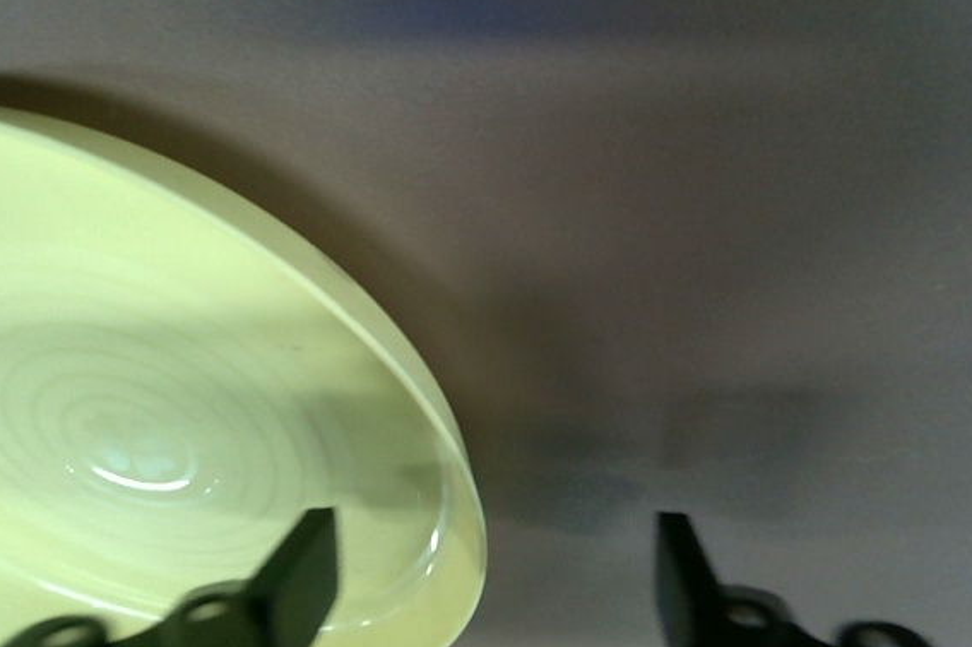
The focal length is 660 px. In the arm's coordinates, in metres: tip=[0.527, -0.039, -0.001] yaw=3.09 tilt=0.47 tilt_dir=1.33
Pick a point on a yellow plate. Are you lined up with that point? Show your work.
Yellow plate: at (201, 385)
Where the gripper would land: (503, 524)
Error right in the image ~ -0.065 m
Error up in the image ~ 0.043 m
Image right, in the arm's axes = (cos(yaw), sin(yaw)) = (cos(3.09), sin(3.09)) = (-0.999, 0.052)
Image up, in the arm's axes = (-sin(yaw), cos(yaw)) = (-0.052, -0.999)
Move = error right * image right + error up * image up = -0.065 * (-0.999, 0.052) + 0.043 * (-0.052, -0.999) = (0.063, -0.046) m
Target = tip + move = (0.527, -0.039) + (0.063, -0.046) = (0.590, -0.085) m
Distance to move = sqrt(0.063**2 + (-0.046)**2) = 0.078 m
Lined up (within 0.02 m)? 0.078 >= 0.02, so no
